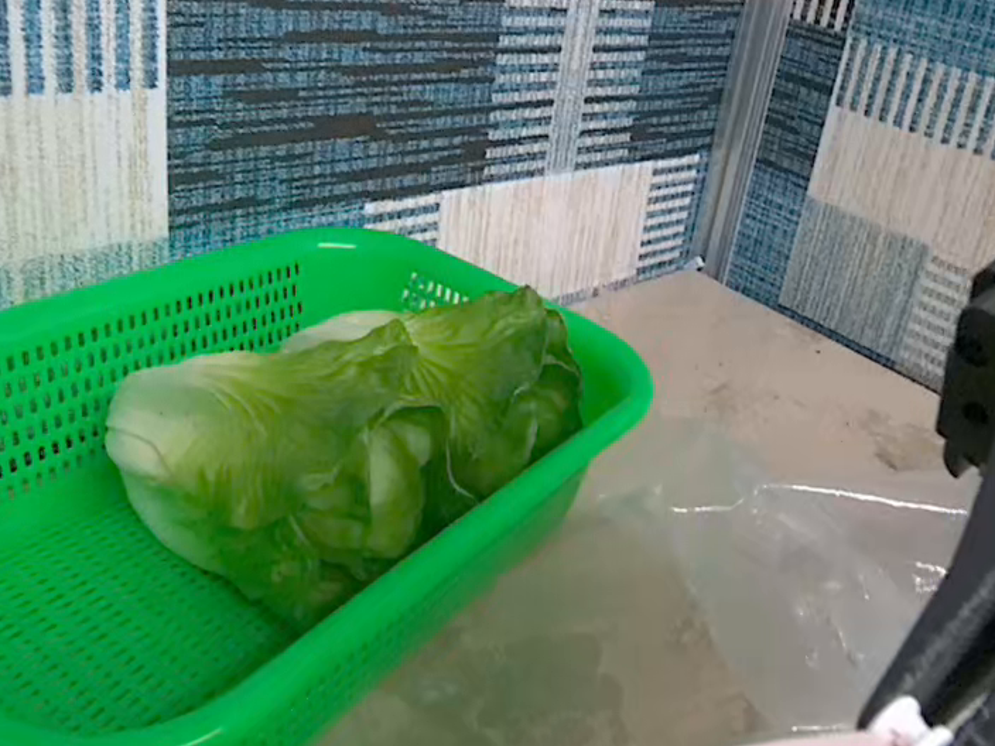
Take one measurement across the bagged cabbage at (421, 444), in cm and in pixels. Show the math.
True size ≈ 21.8 cm
Endpoints: (143, 521), (578, 401)
Size in pixels = √((578 − 143)² + (521 − 401)²) = 451 px
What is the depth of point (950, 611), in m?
0.175
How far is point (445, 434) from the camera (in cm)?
46.3
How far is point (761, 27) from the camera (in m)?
0.894
